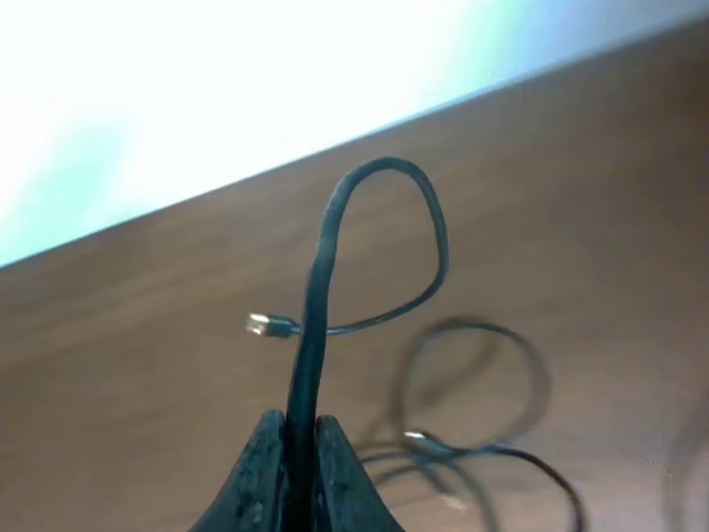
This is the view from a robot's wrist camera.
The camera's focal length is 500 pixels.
Query: Work out how far the surface at (249, 46) is from the surface at (674, 76). Report lengths in m. Digits only.
Result: 0.465
Query: Work out how far the surface at (606, 411) is from the surface at (400, 48). Report lengths in m. Digits only.
Result: 0.403
Query: Work out how far the surface at (514, 437) is from the surface at (577, 268). Report lengths in m. Digits only.
Result: 0.180
Query: What depth would a depth sensor at the camera report for the surface at (400, 48) in m? Digits only.
Result: 0.519
Query: depth of the surface at (674, 76)
Report lengths in m. Digits only.
Result: 0.581
